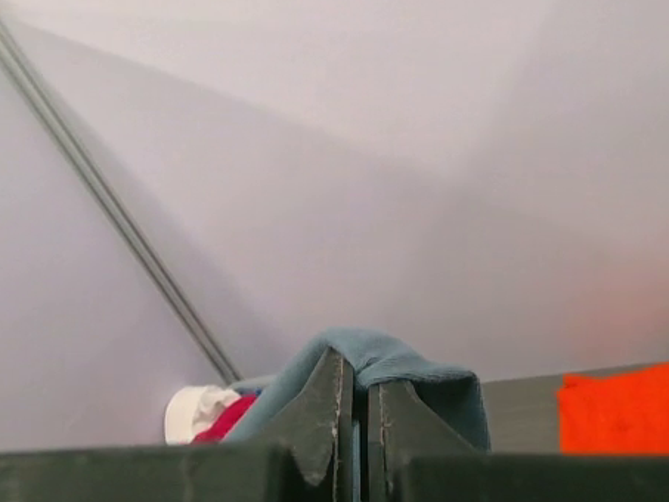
Query: Compute the depth of pixel [587, 239] in camera coordinates.
Result: It's roughly 811 millimeters from the lens.
Query: Please tell me the depth of pixel [303, 414] as seen from the camera.
Result: It's about 94 millimeters away.
Query: Give the depth of pixel [104, 158] relative to the camera.
Result: Around 1090 millimeters.
Query: From the camera's point of view, is pixel [572, 293] more than 500 millimeters away?
Result: yes
